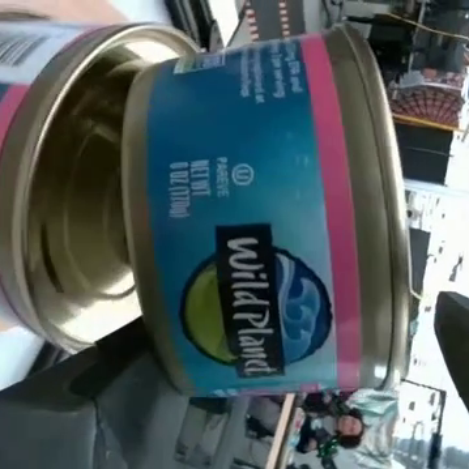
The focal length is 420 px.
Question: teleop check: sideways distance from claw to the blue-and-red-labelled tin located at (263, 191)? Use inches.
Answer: left 0.6 in

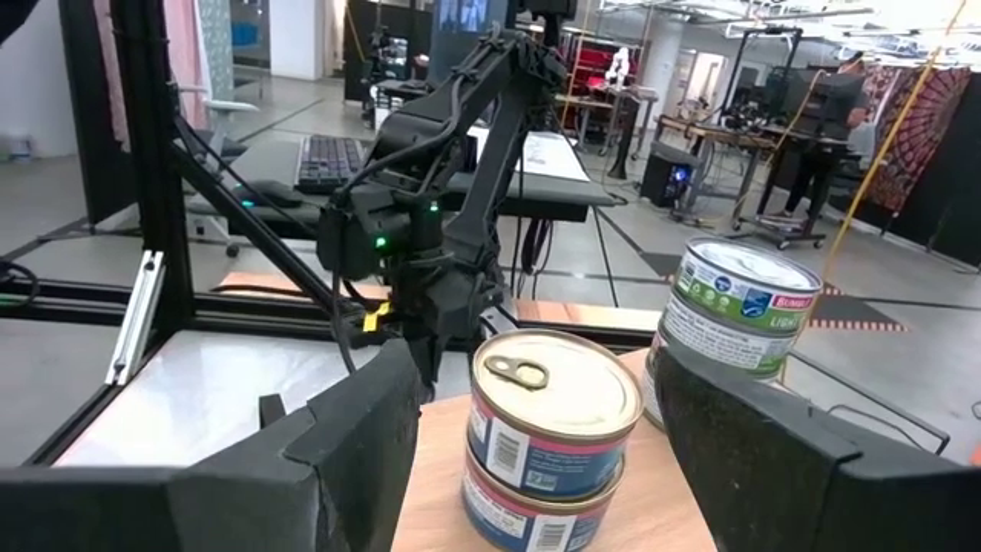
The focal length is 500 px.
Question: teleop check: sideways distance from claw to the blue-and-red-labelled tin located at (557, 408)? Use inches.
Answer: right 0.6 in

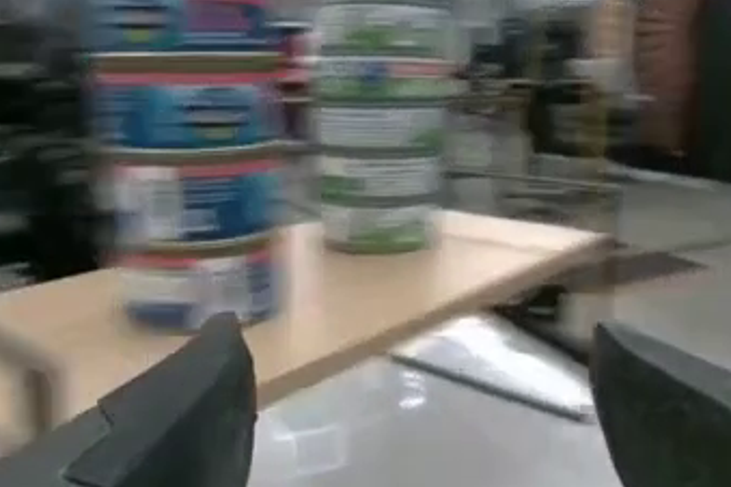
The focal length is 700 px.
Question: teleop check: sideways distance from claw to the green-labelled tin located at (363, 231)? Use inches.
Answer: left 0.6 in

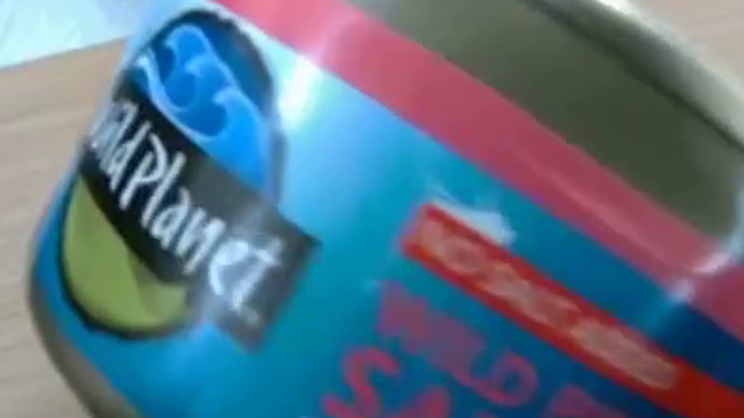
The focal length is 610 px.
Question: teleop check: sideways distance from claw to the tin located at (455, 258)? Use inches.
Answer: left 0.4 in

